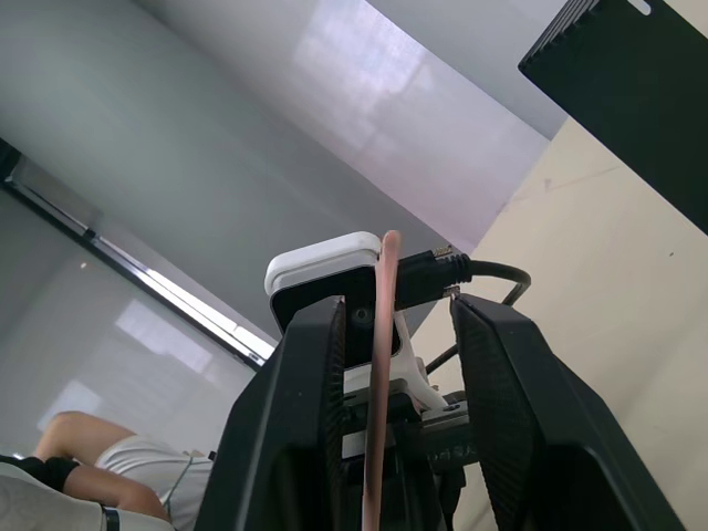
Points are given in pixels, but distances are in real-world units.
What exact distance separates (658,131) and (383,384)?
0.142m

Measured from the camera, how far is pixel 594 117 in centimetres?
16.3

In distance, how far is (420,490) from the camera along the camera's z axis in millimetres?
129

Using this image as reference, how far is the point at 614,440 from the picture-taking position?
0.059m

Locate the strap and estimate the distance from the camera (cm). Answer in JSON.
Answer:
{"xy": [379, 366], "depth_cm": 12.0}

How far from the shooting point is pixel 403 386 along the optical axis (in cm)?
16.4

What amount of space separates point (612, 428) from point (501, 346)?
1.8cm

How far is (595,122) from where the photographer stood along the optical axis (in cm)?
16.4

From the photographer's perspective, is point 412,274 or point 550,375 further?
point 412,274

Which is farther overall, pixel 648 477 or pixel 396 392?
pixel 396 392

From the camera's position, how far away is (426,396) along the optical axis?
16.5 cm

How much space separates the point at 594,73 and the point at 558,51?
1.6cm

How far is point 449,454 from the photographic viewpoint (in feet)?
0.460

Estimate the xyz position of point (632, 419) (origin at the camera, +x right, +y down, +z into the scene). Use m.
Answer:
(0.148, 0.084, 0.231)

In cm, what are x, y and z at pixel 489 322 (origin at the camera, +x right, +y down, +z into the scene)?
(2.4, 1.0, 7.6)

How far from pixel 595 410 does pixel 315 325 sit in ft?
0.148

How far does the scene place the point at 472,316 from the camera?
0.083m
